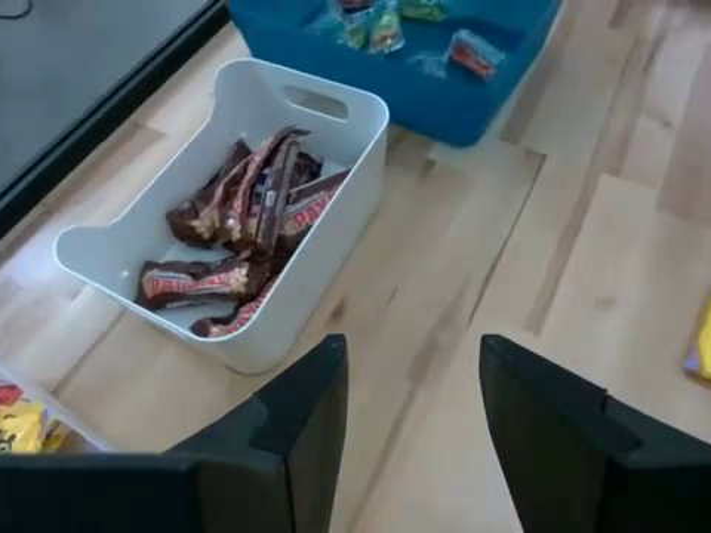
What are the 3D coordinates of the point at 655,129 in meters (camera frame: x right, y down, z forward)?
(0.250, -0.114, 0.389)

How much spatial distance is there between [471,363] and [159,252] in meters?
0.23

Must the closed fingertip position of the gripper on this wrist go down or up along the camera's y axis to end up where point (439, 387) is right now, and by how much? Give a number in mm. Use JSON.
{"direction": "down", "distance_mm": 56}

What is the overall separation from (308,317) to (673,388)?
234mm

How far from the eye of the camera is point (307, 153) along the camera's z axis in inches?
15.57

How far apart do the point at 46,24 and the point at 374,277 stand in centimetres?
243.5

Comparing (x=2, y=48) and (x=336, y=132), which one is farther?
(x=2, y=48)

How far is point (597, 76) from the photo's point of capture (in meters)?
0.43

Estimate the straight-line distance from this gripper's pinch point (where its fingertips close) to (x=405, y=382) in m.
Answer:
0.20

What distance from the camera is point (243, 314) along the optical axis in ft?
1.01

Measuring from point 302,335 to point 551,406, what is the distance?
26.5cm

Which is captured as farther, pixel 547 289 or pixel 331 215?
pixel 547 289

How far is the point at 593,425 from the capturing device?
64 millimetres

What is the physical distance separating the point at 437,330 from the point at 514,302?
57 mm

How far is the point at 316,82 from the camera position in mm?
336

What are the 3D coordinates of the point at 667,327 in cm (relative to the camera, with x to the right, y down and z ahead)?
(20.4, 4.0, 30.4)

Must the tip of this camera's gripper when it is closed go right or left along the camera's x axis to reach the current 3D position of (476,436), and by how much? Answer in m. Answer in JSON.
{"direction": "right", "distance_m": 0.058}

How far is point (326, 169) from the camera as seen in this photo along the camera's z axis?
0.39 m

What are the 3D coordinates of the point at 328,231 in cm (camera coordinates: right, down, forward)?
(-1.6, -2.1, 29.1)

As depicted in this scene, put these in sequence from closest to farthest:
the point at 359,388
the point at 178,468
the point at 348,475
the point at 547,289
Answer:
the point at 178,468
the point at 348,475
the point at 359,388
the point at 547,289

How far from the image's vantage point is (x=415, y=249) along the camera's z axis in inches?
13.86

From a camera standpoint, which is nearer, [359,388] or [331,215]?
[331,215]

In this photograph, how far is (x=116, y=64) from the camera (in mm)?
1912

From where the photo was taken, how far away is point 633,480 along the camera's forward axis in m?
0.05

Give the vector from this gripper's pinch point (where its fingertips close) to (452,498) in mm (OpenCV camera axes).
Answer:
(41, 111, 158)

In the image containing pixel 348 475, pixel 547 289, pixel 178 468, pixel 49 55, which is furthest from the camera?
pixel 49 55

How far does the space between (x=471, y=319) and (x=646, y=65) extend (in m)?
0.31
